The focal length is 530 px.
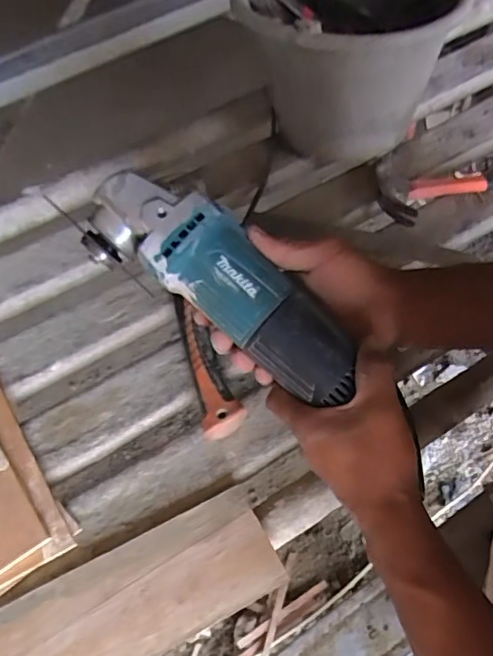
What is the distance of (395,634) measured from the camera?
1.469 feet

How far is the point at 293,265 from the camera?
40.8 cm

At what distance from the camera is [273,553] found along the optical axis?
427mm

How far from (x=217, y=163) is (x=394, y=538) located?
1.746 ft

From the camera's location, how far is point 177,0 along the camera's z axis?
105.6 cm

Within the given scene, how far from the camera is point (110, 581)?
16.85 inches

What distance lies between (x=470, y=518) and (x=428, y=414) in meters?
0.12

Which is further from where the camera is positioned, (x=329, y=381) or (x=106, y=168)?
(x=106, y=168)

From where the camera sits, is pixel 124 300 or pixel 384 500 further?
pixel 124 300

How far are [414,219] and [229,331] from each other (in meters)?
0.35

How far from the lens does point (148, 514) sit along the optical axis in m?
0.47

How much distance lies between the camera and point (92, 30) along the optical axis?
1.03m

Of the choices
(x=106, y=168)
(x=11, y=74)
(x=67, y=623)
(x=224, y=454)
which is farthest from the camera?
(x=11, y=74)

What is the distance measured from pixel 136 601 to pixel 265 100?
2.136ft

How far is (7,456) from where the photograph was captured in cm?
49.5

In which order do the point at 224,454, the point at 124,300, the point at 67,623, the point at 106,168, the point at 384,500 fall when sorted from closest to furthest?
the point at 384,500, the point at 67,623, the point at 224,454, the point at 124,300, the point at 106,168

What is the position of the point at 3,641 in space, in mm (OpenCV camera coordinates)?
(-191, 248, 403)

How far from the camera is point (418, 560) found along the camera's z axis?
30.5cm

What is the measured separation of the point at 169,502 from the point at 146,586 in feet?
0.26

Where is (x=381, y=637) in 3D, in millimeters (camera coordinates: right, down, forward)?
(125, 289, 447)

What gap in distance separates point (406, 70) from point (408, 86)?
3.3 centimetres

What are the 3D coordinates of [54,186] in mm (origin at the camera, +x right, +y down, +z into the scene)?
(-219, -156, 683)

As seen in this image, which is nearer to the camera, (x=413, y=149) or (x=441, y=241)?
(x=441, y=241)
